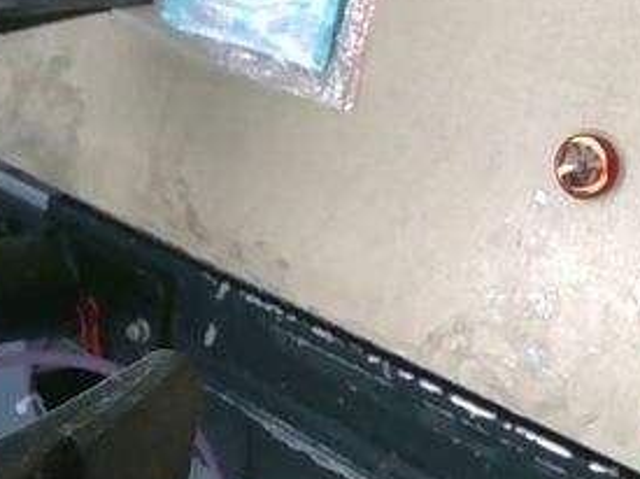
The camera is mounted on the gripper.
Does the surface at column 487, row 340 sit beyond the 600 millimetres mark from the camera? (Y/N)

N

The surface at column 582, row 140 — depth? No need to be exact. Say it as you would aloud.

three hundred eighty-nine millimetres

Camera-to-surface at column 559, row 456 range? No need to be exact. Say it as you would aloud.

four hundred twenty-one millimetres

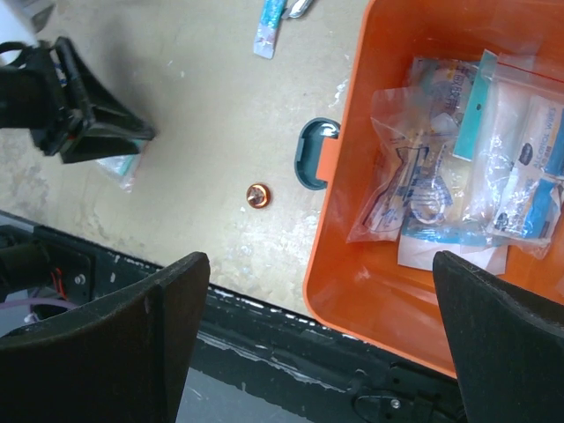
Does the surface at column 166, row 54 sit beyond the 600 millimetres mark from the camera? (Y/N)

N

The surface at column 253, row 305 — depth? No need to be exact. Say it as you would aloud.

four hundred thirty-four millimetres

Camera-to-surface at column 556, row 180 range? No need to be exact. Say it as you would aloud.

two hundred forty-seven millimetres

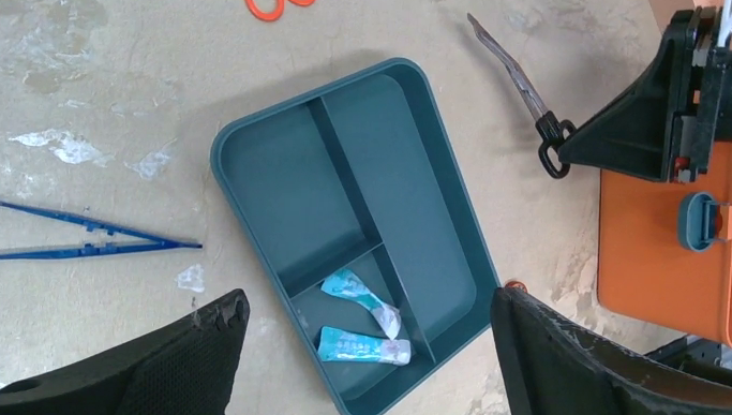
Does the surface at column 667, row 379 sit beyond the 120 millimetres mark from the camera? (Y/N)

N

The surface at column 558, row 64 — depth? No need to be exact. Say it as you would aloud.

four hundred eighteen millimetres

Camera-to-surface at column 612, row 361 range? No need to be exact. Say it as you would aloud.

eighty-three millimetres

